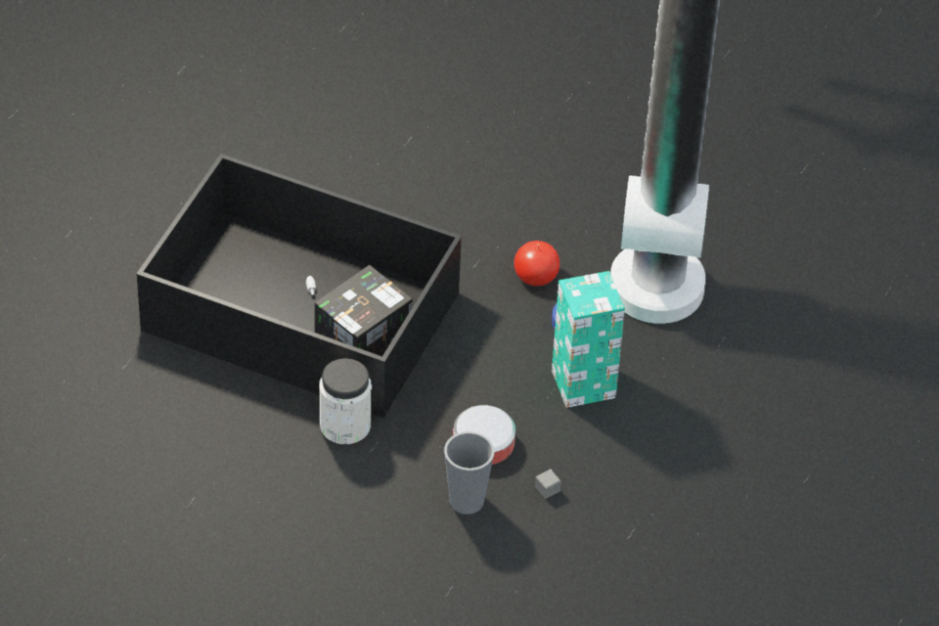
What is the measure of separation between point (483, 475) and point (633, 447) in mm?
258

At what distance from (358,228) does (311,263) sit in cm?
9.6

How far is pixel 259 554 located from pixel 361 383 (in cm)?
27.0

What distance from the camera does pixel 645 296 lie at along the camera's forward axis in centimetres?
447.2

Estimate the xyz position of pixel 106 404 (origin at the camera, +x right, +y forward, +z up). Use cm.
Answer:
(-50.5, 435.1, -12.7)

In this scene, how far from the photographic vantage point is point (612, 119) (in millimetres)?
4760

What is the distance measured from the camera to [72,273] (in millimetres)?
4513

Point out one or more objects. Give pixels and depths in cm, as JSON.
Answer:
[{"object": "cup", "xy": [468, 470], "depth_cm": 415.7}, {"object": "cube", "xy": [548, 483], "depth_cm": 425.0}]

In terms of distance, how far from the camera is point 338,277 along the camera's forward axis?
452.1 cm

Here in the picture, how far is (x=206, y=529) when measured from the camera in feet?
13.81

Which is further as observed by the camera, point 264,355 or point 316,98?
point 316,98

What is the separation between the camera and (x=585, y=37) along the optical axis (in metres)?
4.88

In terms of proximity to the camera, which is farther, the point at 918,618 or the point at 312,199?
the point at 312,199

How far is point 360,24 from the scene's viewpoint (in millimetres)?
4883

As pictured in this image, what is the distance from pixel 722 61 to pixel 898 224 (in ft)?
1.38

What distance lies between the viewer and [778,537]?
166.65 inches

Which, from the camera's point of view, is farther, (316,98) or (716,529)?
(316,98)

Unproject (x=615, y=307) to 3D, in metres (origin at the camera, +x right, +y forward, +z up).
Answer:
(0.199, 4.247, 0.007)
